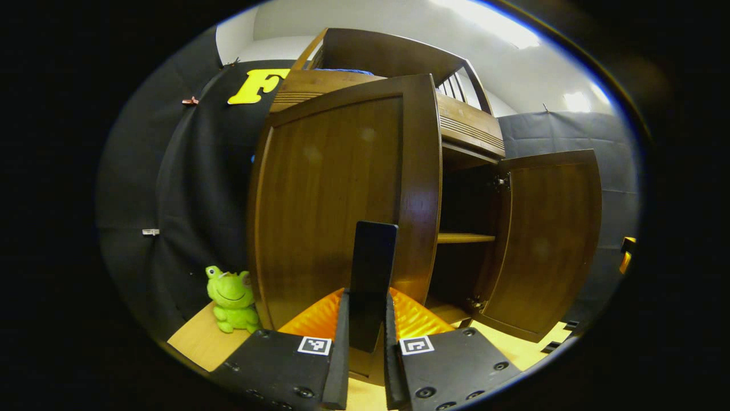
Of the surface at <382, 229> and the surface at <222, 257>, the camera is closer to the surface at <382, 229>.
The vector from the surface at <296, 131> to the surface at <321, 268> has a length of 201 millimetres.
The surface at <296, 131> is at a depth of 216 millimetres.
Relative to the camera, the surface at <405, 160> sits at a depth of 155 millimetres.
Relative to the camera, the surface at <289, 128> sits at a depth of 224 millimetres.
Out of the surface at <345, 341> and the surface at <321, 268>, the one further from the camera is the surface at <321, 268>.
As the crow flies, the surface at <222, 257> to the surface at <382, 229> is 822 millimetres.
